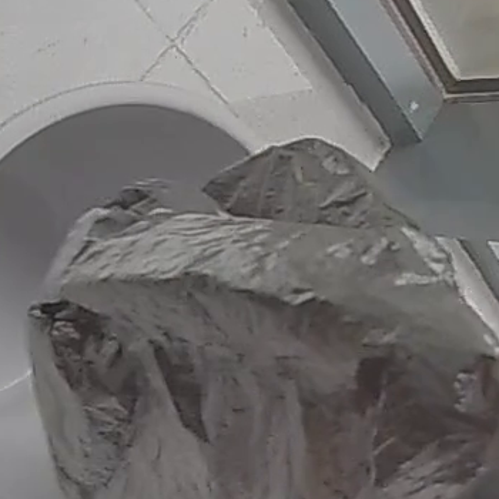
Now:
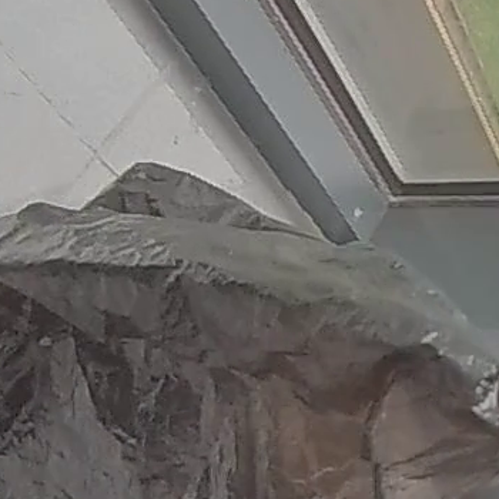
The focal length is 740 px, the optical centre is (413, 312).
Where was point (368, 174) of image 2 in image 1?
[424, 71]
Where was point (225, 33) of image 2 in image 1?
out of view
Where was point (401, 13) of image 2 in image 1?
out of view
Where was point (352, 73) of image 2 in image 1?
out of view
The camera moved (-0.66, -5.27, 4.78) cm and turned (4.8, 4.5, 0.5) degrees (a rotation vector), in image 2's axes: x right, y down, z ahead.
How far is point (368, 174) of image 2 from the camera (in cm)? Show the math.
Same point in image 1: (424, 71)
Lens distortion: too large to triangulate
Depth by eye ≈ 71.3 cm
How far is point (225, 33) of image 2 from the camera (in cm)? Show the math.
Same point in image 1: out of view, so can't triangulate
Depth by eye ≈ 55.0 cm
